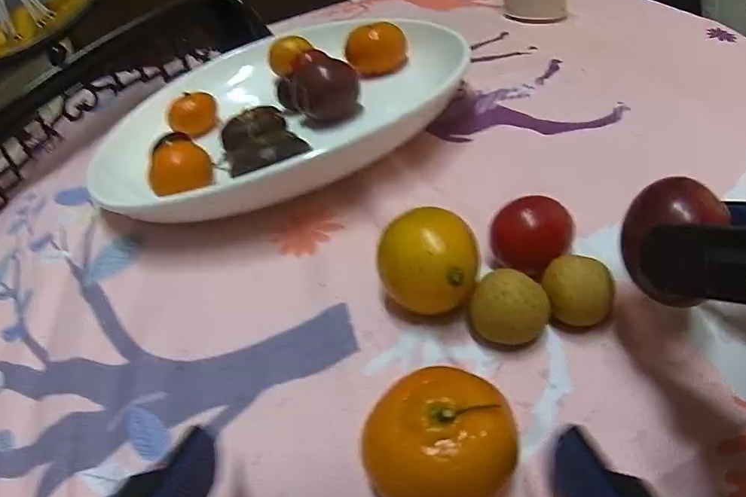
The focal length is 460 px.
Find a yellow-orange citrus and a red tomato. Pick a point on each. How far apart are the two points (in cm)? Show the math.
Yellow-orange citrus: at (429, 259), depth ≈ 14.3 cm
Red tomato: at (532, 235), depth ≈ 15.5 cm
Difference in the image plane ≈ 3.9 cm
Depth difference = 15.5 - 14.3 = 1.2 cm
Distance = √(difference in the image plane² + depth difference²) = √(3.9² + 1.2²) = 4.1 cm
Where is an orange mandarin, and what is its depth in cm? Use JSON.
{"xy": [438, 443], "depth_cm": 9.8}
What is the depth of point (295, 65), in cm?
29.1
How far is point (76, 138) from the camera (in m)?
0.37
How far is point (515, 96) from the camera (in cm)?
26.2
